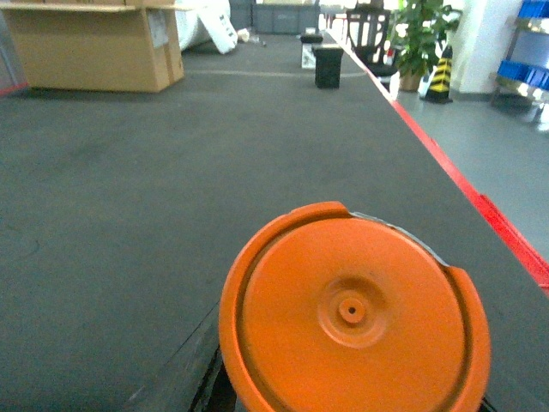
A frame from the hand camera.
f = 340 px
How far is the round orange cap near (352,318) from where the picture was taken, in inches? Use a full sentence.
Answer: Relative to the camera, the round orange cap near (352,318) sits at a depth of 2.6 in.
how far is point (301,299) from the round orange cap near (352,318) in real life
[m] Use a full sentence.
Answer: In the real scene, the round orange cap near (352,318) and point (301,299) are separated by 0.010 m, point to point.
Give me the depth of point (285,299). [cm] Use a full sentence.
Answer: Point (285,299) has a depth from the camera of 6.6 cm.
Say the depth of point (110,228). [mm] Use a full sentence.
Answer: Point (110,228) is at a depth of 503 mm.
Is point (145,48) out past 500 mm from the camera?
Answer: Yes.
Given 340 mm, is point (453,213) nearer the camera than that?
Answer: No.
